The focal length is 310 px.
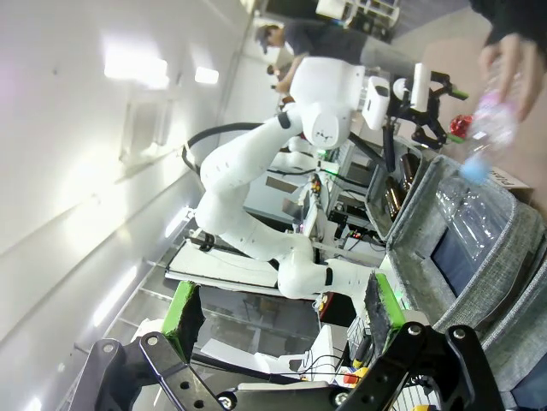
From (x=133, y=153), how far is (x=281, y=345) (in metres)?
2.68

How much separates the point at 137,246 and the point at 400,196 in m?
3.21

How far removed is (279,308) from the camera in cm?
398.3

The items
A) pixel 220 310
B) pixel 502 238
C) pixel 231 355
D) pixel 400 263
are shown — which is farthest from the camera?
pixel 220 310

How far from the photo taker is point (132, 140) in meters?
2.86

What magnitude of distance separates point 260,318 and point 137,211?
6.465 feet

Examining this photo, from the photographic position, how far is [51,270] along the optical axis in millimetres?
2012

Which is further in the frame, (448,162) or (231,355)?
(231,355)

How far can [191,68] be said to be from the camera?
3605 mm

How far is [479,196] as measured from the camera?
475 millimetres

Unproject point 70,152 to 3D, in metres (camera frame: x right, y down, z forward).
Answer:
(-1.582, -0.456, 2.044)

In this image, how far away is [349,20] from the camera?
4.35 m

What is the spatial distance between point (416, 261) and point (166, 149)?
3.43 meters

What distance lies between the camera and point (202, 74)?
155.41 inches

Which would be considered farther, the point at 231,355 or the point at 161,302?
the point at 161,302

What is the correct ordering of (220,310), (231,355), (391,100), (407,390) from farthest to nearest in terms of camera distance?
(220,310), (231,355), (407,390), (391,100)

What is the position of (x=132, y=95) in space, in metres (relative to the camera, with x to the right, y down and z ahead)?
(-1.356, -1.115, 2.656)

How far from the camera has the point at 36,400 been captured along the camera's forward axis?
172.4cm

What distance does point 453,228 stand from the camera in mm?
534

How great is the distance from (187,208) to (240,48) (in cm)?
290.6

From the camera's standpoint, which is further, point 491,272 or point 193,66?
point 193,66

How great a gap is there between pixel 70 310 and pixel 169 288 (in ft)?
4.71

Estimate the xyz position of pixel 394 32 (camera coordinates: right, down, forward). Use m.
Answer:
(1.957, -2.909, 4.230)
